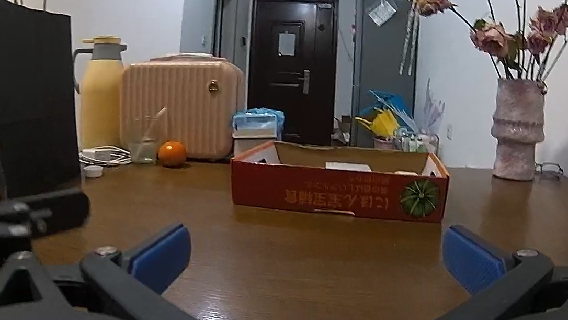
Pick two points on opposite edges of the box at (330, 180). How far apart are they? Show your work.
Physical size ~ 31.5 cm
Edges: (232, 173), (447, 189)
Apparent size = sqrt((447 - 232)**2 + (189 - 173)**2) = 216 px
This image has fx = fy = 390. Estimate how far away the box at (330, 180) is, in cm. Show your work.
Distance = focal length * physical size / apparent size = 390 * 31.5 / 216 = 56.9 cm
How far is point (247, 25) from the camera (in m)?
4.919
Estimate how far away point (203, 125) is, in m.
0.864
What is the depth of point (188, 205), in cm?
56.4
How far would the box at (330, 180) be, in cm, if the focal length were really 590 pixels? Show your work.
Distance = focal length * physical size / apparent size = 590 * 31.5 / 216 = 86.0 cm
